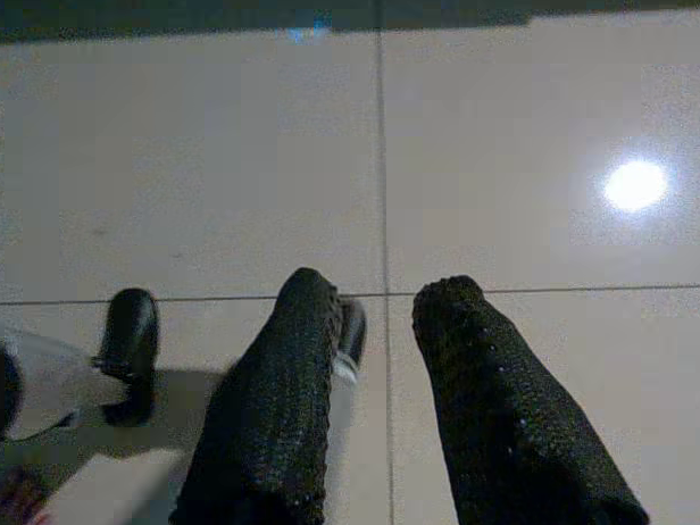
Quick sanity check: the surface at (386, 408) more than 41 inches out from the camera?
No.
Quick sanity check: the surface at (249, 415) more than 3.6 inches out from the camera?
No.
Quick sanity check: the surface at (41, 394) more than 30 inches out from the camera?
No.
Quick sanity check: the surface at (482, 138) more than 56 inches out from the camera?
No.
